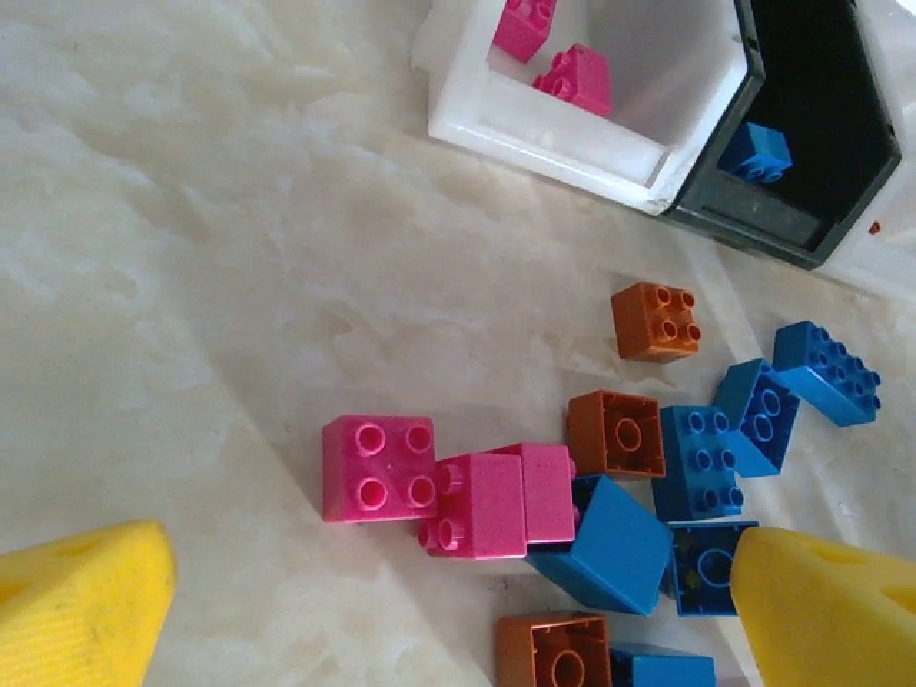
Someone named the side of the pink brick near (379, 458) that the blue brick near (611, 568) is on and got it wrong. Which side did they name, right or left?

left

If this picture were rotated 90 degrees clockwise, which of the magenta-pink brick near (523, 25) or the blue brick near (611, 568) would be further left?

the blue brick

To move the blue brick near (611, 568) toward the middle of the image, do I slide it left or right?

left

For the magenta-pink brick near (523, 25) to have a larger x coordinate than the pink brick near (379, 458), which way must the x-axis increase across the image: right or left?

right

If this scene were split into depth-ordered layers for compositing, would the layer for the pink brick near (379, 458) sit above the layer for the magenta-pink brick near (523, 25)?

yes

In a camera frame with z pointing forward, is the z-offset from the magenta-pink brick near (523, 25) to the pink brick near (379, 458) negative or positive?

negative

